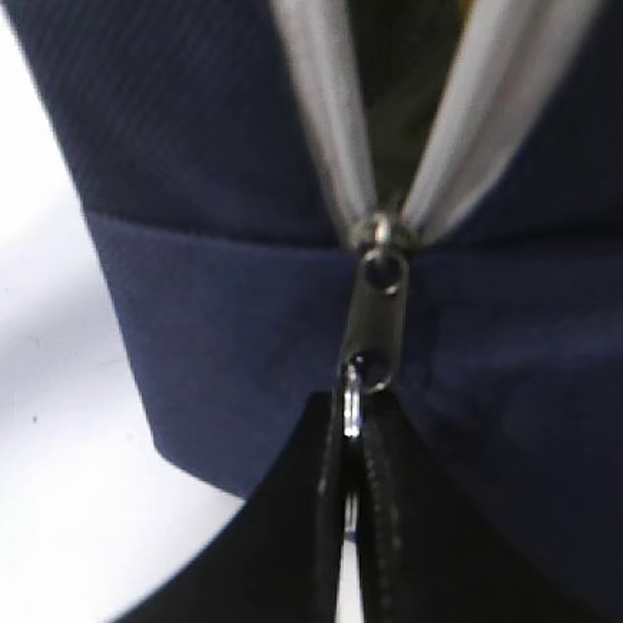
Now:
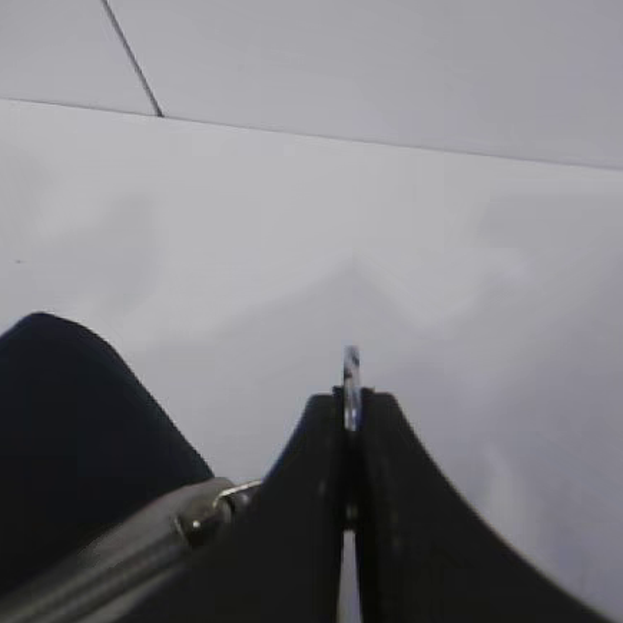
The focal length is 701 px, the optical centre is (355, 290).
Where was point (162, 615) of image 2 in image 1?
on the gripper
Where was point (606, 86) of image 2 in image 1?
out of view
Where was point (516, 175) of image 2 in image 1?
out of view
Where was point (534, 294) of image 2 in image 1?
out of view
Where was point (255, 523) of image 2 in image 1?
on the gripper
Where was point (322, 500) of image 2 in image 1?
on the gripper
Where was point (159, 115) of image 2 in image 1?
out of view
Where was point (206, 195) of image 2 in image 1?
out of view
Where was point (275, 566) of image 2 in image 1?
on the gripper
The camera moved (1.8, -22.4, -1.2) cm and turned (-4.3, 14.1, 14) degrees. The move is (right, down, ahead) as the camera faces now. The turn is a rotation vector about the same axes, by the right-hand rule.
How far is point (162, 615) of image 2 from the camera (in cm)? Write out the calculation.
Same point in image 1: it moves with the camera, so can't triangulate
Depth by eye ≈ 6.2 cm
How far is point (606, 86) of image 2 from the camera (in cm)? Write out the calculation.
Same point in image 1: out of view, so can't triangulate
Depth by eye ≈ 37.8 cm
